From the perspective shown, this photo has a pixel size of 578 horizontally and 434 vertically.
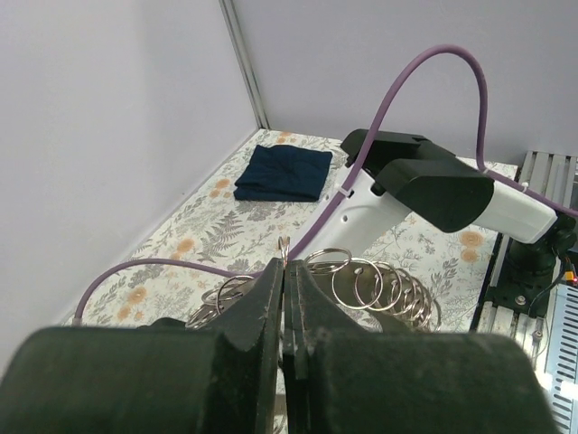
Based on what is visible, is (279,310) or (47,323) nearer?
(279,310)

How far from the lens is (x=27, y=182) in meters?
0.629

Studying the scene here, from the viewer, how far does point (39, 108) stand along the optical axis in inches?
24.24

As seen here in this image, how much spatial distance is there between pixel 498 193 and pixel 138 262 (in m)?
0.716

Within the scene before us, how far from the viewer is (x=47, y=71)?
613mm

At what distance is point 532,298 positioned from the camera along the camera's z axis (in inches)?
20.81

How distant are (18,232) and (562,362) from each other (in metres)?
0.900

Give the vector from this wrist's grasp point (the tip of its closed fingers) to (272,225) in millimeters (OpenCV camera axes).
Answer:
(-38, -11, 635)

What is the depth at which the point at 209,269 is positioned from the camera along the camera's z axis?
72.5 centimetres

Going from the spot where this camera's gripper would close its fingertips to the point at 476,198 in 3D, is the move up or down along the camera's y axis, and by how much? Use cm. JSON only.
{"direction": "up", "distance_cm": 4.0}

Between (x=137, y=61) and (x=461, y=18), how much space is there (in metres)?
0.663

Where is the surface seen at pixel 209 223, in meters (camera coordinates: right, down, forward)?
(-0.195, 0.004, 0.837)

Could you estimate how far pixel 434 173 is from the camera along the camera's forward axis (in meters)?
0.286

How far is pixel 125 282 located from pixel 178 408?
823 millimetres

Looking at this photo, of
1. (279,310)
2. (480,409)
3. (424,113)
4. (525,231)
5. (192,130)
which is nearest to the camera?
(480,409)

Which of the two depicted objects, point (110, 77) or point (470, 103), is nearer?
point (110, 77)

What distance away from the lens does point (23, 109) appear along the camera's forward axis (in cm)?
59.7

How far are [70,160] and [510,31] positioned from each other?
0.870 metres

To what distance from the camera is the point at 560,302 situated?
52.8 cm

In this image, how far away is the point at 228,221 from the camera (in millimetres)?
826

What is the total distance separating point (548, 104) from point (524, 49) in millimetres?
125

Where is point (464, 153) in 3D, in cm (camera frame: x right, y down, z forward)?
(42.5, -16.8, 85.5)

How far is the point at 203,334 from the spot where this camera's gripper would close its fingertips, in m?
0.116

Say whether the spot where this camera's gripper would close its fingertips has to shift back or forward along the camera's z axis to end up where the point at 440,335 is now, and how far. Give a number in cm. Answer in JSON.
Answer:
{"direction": "back", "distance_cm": 11.6}

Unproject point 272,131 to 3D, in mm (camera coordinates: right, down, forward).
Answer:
(-58, -277, 1078)

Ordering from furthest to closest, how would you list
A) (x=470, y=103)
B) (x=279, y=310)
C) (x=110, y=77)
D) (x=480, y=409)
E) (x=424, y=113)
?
(x=424, y=113)
(x=470, y=103)
(x=110, y=77)
(x=279, y=310)
(x=480, y=409)

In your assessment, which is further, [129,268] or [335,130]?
[335,130]
